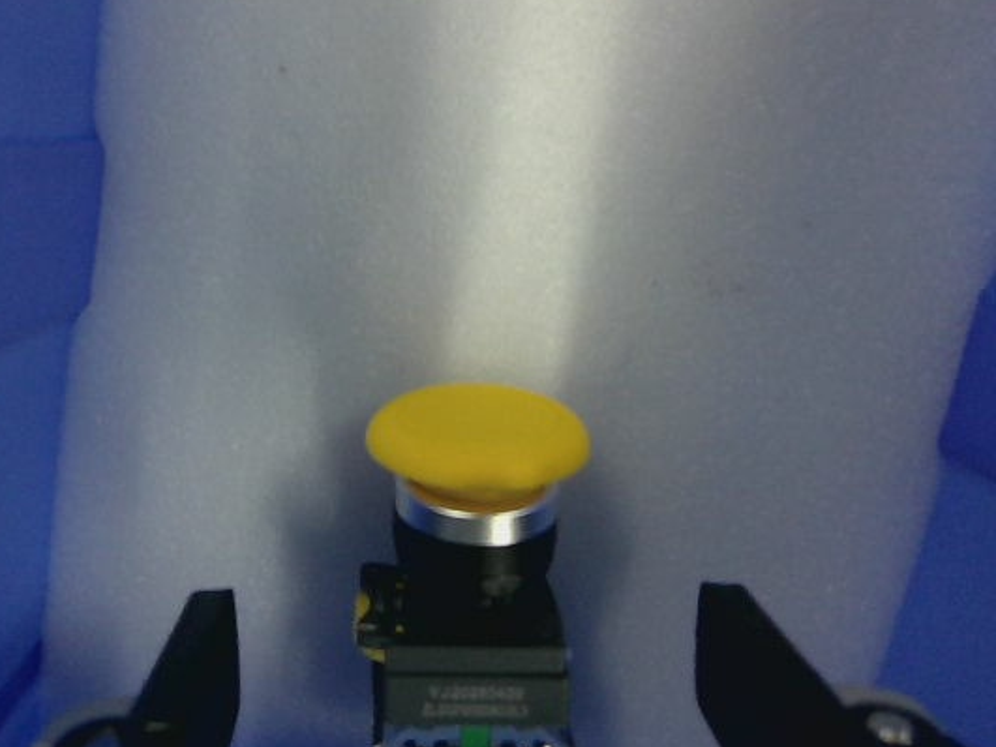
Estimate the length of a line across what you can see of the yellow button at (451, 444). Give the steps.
Actual span ≈ 3.9 cm
Endpoints: (366, 440), (587, 452)
Span in the image = √((587 - 366)² + (452 - 440)²) = 221 px
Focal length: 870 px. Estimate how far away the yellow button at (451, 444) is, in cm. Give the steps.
Distance from the camera = focal length · actual span / span in the image = 870 · 3.9 / 221 = 15.4 cm
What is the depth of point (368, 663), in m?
0.185
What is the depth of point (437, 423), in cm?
15.5
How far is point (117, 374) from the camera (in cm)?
17.4
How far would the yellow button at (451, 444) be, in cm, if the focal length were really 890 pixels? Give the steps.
Distance from the camera = focal length · actual span / span in the image = 890 · 3.9 / 221 = 15.7 cm
